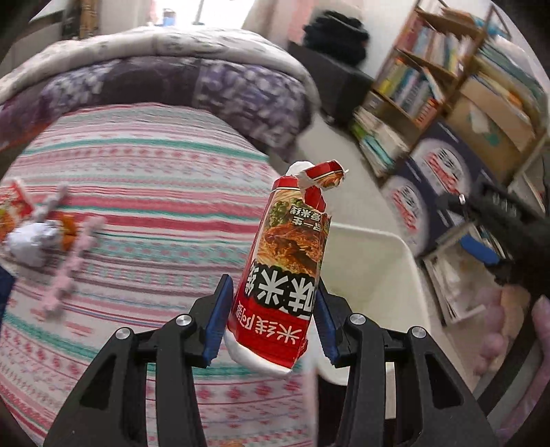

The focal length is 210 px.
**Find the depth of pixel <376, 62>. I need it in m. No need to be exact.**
1.11 m

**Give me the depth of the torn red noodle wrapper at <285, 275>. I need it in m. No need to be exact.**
0.10 m

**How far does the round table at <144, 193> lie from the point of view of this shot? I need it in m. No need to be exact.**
0.25 m

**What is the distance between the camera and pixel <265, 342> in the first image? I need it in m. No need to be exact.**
0.09 m

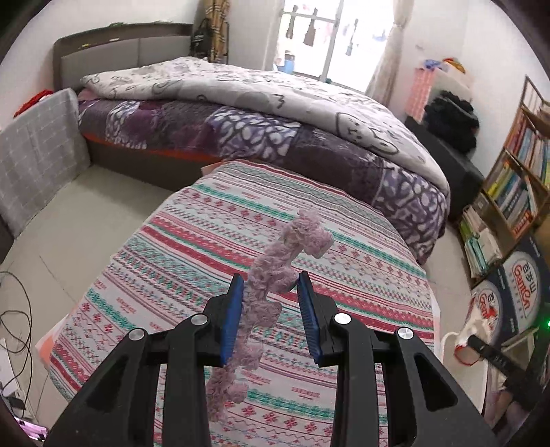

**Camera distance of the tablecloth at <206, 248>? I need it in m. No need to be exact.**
0.35 m

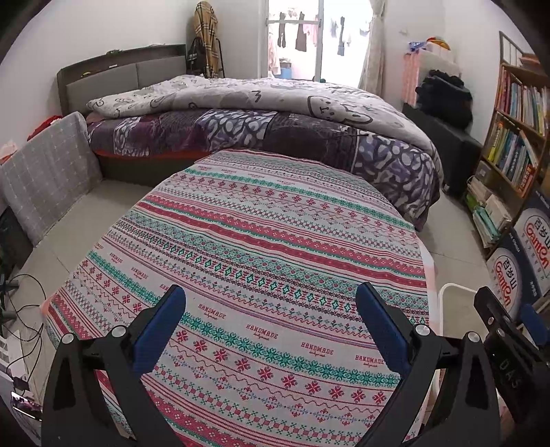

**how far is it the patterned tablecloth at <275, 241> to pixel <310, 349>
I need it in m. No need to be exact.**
0.18 m

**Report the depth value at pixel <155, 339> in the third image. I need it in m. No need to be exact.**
0.07 m

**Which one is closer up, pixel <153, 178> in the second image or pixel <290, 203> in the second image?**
Pixel <290, 203> in the second image

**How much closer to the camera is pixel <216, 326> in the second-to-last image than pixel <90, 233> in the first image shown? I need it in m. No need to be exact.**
0.11 m

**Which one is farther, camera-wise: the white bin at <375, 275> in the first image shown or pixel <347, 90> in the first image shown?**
Pixel <347, 90> in the first image shown

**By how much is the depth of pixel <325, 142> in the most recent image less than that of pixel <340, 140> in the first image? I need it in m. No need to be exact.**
0.55 m

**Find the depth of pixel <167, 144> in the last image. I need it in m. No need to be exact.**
0.70 m

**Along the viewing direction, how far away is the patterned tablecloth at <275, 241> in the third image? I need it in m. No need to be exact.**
0.35 m

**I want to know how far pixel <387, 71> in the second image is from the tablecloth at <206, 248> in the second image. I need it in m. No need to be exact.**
2.45 m

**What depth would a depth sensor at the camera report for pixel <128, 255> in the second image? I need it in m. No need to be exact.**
0.30 m

